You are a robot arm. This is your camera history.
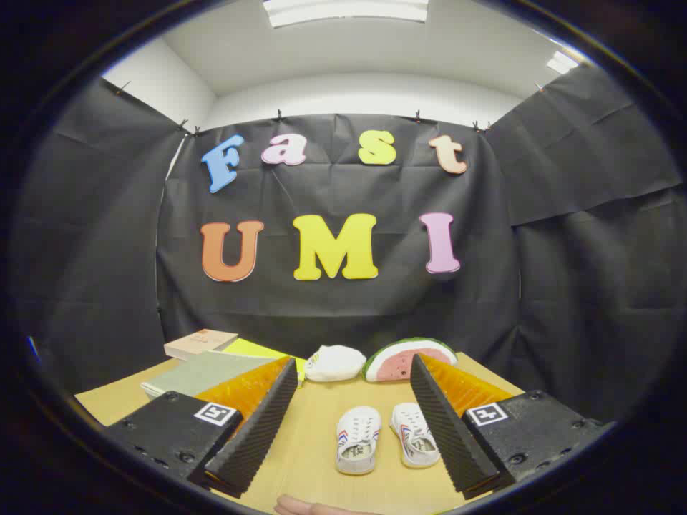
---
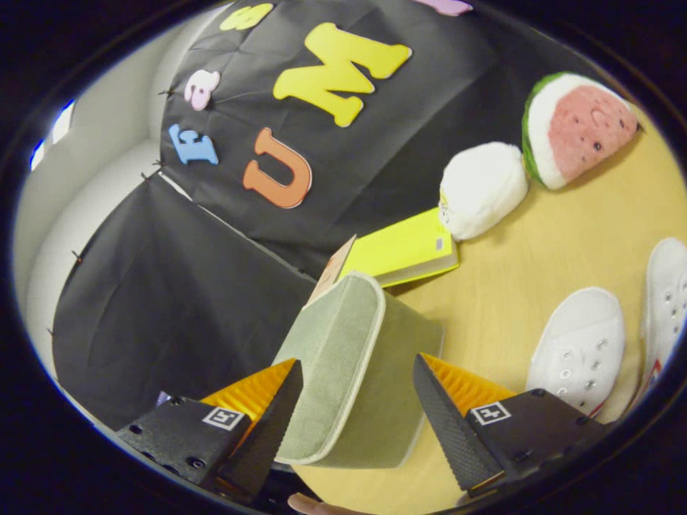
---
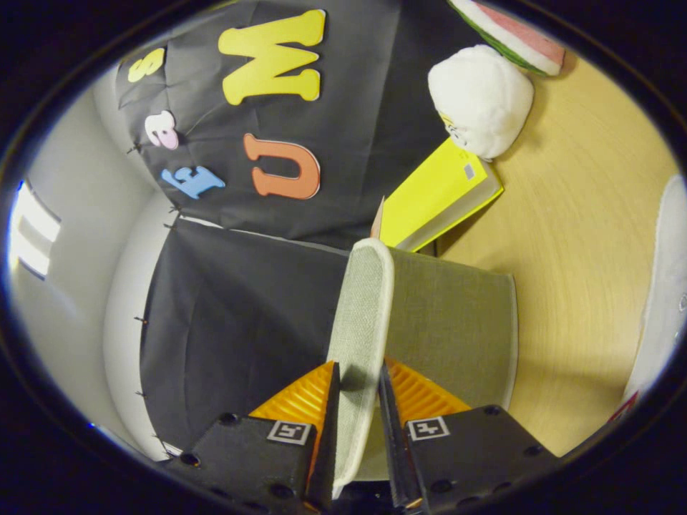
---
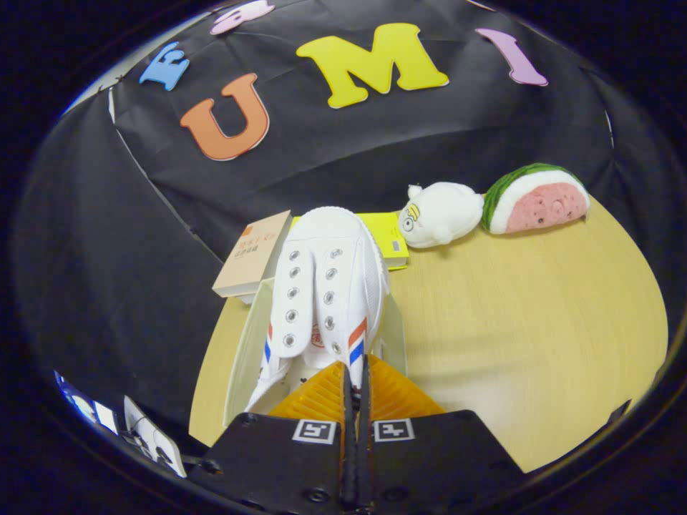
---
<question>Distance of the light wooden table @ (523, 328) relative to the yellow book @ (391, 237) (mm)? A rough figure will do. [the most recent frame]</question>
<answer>Roughly 335 mm.</answer>
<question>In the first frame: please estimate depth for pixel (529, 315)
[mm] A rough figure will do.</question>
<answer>792 mm.</answer>
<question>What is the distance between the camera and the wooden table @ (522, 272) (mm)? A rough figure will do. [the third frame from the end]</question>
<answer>About 220 mm from the camera.</answer>
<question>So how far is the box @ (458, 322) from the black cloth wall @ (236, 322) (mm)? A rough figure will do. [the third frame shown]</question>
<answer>Looks like 1083 mm.</answer>
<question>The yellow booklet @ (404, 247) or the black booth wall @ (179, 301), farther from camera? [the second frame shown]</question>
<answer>The black booth wall.</answer>
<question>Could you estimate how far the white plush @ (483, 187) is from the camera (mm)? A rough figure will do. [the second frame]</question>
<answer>Looks like 266 mm.</answer>
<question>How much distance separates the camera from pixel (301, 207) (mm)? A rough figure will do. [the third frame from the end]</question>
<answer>That's 811 mm.</answer>
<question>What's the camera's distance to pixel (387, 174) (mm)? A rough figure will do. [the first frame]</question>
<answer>Estimated at 960 mm.</answer>
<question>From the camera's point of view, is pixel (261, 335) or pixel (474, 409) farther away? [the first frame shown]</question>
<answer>Pixel (261, 335) is further.</answer>
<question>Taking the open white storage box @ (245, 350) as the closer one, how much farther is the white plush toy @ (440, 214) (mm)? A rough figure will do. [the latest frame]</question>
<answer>The gap is 148 mm.</answer>
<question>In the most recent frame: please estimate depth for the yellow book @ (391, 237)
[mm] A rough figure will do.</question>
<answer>Maybe 481 mm.</answer>
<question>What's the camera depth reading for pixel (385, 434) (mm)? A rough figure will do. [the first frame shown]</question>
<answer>Depth: 300 mm.</answer>
